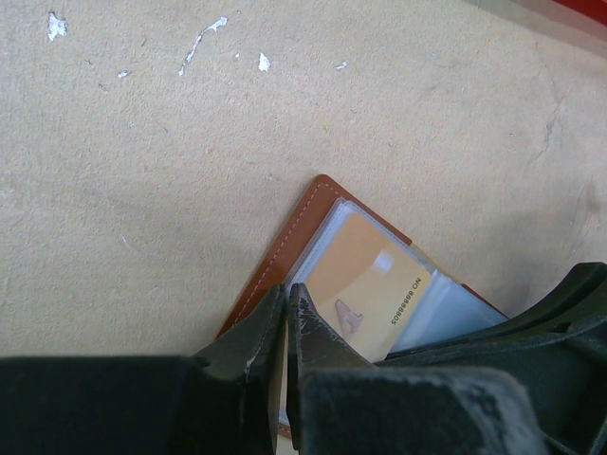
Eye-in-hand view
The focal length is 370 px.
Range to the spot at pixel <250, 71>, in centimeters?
About 14.8cm
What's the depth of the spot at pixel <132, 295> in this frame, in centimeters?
About 13.3cm
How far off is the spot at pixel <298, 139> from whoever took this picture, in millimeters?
About 158mm
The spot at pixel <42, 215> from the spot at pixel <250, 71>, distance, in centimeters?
About 9.2cm
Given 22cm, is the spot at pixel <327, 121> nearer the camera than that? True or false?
True
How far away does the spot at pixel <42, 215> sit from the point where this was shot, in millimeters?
About 120mm
